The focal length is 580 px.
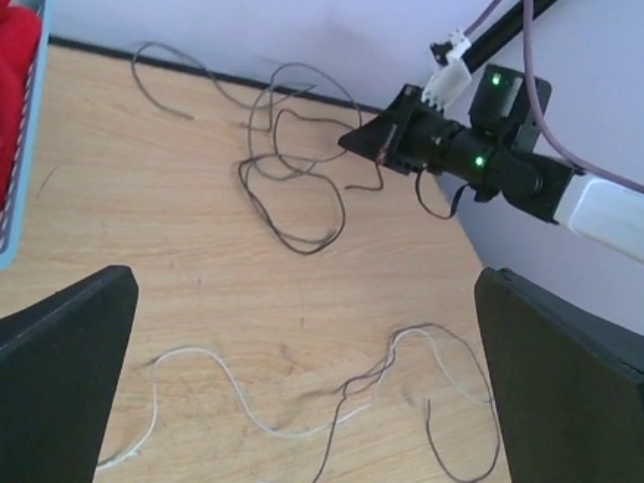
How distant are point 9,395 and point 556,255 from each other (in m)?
0.895

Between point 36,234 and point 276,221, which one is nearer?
point 36,234

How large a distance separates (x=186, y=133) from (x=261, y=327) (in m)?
0.229

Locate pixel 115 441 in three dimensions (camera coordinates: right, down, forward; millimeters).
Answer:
(-144, 139, 402)

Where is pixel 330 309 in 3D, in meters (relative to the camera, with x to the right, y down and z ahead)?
(0.009, 0.072, 0.620)

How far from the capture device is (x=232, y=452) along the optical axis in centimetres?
45.7

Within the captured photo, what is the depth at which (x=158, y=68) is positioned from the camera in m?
0.640

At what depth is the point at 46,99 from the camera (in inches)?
20.37

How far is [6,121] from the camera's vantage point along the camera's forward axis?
0.389 m

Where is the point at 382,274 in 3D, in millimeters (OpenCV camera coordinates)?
(73, 40, 711)

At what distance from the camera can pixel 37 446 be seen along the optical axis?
0.097 meters

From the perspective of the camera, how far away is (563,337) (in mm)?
100

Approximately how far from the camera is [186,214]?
21.94 inches

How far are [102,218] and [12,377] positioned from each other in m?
0.429

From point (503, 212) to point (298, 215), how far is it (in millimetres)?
420

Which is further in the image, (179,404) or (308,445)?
(308,445)

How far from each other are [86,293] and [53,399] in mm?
24

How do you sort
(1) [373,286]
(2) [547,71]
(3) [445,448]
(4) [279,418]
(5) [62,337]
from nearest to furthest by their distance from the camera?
(5) [62,337]
(4) [279,418]
(3) [445,448]
(1) [373,286]
(2) [547,71]

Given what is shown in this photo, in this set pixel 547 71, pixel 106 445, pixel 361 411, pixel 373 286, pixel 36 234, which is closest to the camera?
pixel 106 445

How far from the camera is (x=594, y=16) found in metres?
0.836

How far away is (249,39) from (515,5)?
44.5cm

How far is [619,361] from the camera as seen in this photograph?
8.6cm
